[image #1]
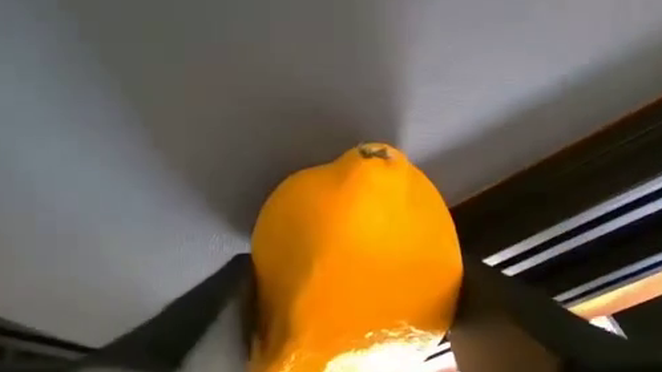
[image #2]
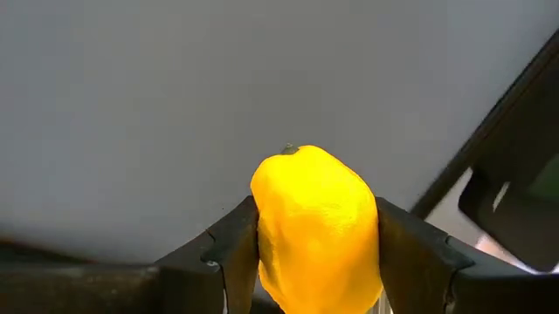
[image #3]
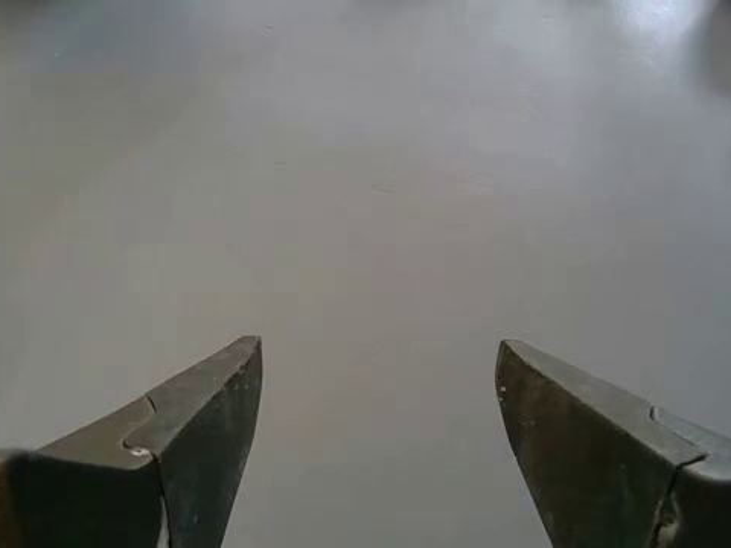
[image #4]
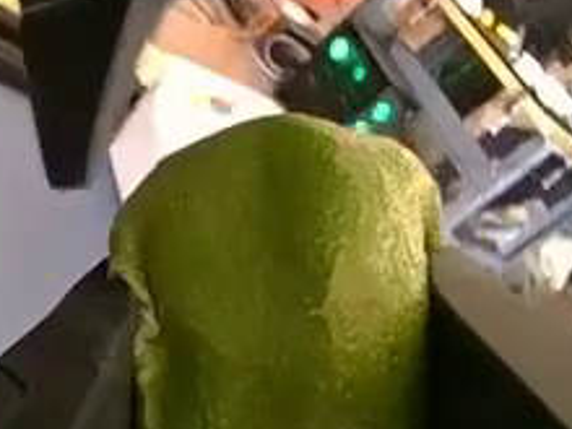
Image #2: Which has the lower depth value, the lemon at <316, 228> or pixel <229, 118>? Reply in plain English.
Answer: The lemon at <316, 228> is in front.
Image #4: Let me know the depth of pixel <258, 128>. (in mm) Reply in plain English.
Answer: Roughly 100 millimeters from the viewpoint.
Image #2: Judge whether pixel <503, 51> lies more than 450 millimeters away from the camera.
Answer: No.
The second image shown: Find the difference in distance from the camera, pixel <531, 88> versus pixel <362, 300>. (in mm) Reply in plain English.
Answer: Approximately 124 millimeters.
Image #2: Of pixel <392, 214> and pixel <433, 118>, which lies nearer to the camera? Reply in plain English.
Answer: That's pixel <392, 214>.
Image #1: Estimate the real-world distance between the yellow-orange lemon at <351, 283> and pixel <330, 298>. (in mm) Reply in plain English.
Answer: Approximately 5 millimeters.
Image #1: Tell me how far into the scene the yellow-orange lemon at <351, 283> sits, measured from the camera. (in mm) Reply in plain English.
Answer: It's about 89 millimeters away.
